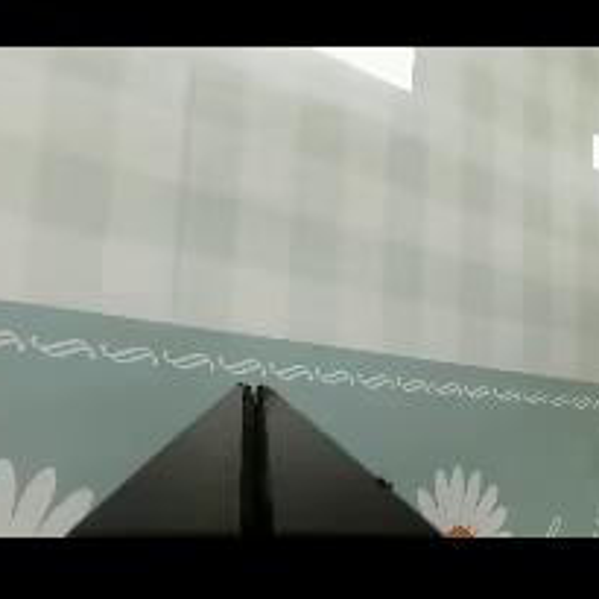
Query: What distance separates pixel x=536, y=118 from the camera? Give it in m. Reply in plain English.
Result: The depth is 0.584 m.
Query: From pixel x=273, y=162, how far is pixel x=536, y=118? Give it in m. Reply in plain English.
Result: Roughly 0.276 m in a straight line.
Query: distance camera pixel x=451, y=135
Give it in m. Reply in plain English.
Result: Somewhere near 0.517 m.
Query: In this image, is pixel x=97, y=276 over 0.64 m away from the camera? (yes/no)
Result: No.
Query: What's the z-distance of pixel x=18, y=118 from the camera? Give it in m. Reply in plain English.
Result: 0.326 m, roughly.
